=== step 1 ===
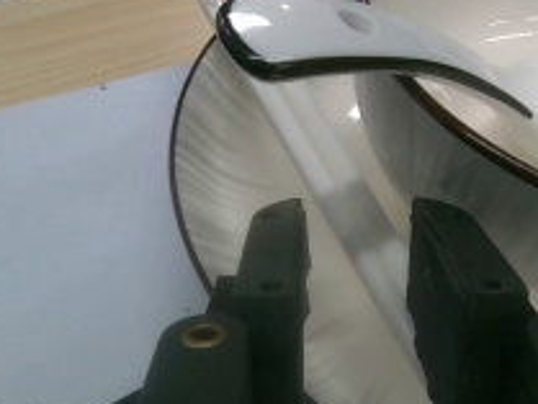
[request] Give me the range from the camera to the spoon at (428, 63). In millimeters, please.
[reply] 90 millimeters.
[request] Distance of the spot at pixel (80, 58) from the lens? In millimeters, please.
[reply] I'd estimate 247 millimeters.
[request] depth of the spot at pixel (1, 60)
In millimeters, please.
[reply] Approximately 248 millimeters.
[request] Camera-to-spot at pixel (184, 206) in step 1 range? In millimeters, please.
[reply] About 134 millimeters from the camera.
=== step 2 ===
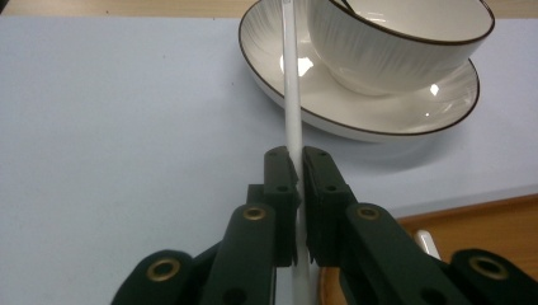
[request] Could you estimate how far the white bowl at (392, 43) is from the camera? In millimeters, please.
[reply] Somewhere near 142 millimeters.
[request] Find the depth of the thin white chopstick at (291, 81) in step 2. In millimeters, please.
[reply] It's roughly 112 millimeters from the lens.
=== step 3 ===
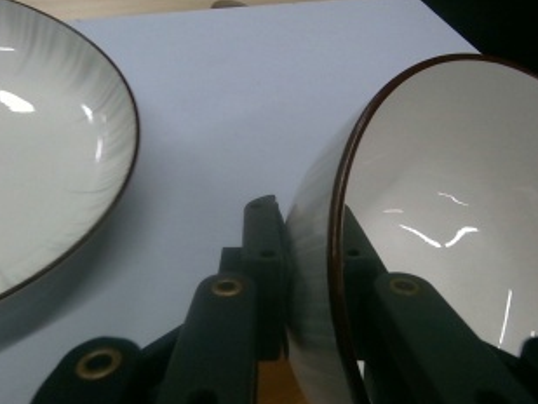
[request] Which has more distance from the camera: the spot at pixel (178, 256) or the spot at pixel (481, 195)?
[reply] The spot at pixel (178, 256), I'd say.
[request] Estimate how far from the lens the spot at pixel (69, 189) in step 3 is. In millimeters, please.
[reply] Roughly 179 millimeters from the viewpoint.
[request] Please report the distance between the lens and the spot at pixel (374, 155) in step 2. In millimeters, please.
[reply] The camera is 183 millimeters from the spot at pixel (374, 155) in step 2.
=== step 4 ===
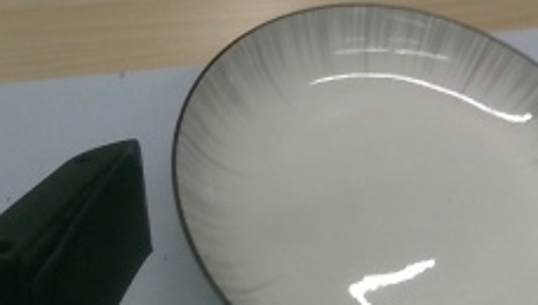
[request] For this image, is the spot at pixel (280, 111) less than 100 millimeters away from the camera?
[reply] No
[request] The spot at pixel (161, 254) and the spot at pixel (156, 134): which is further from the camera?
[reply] The spot at pixel (156, 134) is deeper.
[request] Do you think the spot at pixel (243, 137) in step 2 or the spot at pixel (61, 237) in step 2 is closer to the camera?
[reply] The spot at pixel (61, 237) in step 2 is closest.
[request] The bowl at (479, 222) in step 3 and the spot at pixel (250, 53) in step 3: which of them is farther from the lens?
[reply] I think the spot at pixel (250, 53) in step 3.
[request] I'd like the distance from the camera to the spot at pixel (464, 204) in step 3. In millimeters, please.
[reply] Approximately 135 millimeters.
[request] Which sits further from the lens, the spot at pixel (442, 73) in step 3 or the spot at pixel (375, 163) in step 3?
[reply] It's the spot at pixel (375, 163) in step 3.
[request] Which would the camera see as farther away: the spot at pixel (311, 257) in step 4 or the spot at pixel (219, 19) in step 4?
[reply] Looks like the spot at pixel (219, 19) in step 4.
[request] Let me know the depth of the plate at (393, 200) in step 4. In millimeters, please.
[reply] Its depth is about 207 millimeters.
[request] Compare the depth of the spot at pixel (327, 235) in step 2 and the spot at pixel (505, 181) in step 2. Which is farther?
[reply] Probably the spot at pixel (505, 181) in step 2.
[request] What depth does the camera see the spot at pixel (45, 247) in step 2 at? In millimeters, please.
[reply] It's about 125 millimeters away.
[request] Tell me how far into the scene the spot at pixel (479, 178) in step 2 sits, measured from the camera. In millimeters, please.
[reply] Somewhere near 182 millimeters.
